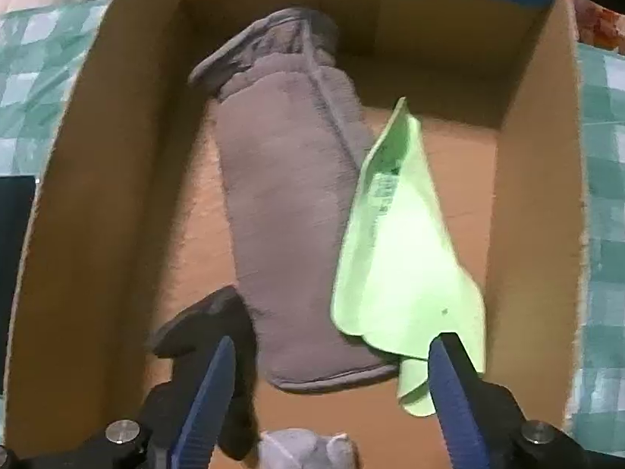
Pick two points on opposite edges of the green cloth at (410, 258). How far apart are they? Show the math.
Real size ≈ 7.0 cm
Edge pixels: (333, 286), (453, 243)
Size in pixels = √((453 - 333)² + (286 - 243)²) = 127 px
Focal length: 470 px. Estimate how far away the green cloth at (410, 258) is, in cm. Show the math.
Distance = focal length × real size / size in pixels = 470 × 7.0 / 127 = 25.9 cm
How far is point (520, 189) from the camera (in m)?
0.244
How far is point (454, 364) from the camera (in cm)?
10.2
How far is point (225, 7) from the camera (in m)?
0.272
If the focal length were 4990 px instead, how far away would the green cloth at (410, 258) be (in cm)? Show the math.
Distance = focal length × real size / size in pixels = 4990 × 7.0 / 127 = 275.0 cm
